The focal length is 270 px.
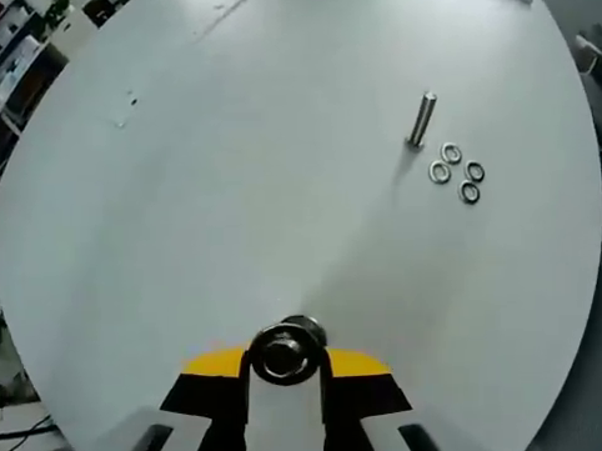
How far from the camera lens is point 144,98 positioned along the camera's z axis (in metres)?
0.27

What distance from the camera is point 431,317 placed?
16.3 centimetres

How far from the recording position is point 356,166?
7.87 inches

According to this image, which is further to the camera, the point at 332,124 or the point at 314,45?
the point at 314,45

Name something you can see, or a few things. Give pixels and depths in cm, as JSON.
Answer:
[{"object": "white worktop", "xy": [239, 155], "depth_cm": 21.9}, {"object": "washer", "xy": [286, 355], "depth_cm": 10.3}]

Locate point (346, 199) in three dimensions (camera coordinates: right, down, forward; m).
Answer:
(0.034, -0.020, 0.194)

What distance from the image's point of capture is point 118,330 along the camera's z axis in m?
0.20

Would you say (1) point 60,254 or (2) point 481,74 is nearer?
(2) point 481,74

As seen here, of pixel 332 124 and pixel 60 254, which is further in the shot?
pixel 60 254

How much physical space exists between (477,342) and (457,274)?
0.184 feet

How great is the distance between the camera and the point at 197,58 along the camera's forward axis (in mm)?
274

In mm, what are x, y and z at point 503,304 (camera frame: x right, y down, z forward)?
(159, 58, 154)

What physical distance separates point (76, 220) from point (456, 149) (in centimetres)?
41.6

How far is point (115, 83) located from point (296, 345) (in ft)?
1.51

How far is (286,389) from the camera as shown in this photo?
0.17 m

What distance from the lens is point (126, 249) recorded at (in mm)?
216

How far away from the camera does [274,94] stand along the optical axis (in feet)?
0.76

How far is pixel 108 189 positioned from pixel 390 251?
0.29 metres
